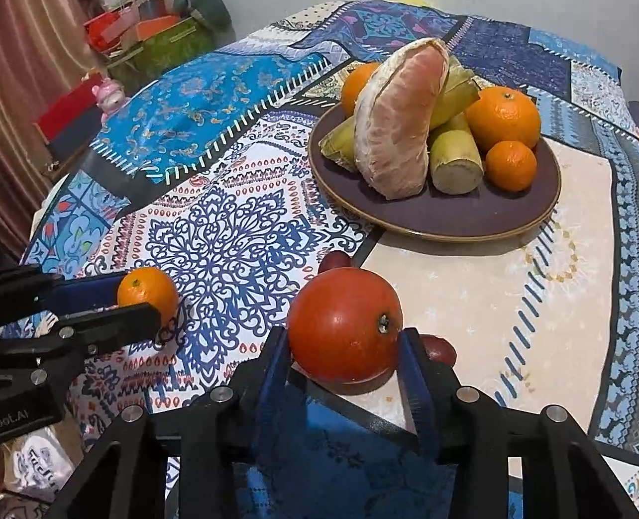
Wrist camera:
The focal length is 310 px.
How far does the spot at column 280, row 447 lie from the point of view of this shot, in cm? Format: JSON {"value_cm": 11.4}
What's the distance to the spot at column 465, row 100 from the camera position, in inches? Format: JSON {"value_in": 6.3}
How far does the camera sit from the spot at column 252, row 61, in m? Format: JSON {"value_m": 0.332}
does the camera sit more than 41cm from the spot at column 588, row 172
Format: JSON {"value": false}
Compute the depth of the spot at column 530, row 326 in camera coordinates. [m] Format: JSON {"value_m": 0.135}
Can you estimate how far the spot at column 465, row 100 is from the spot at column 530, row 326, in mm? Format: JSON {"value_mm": 141}
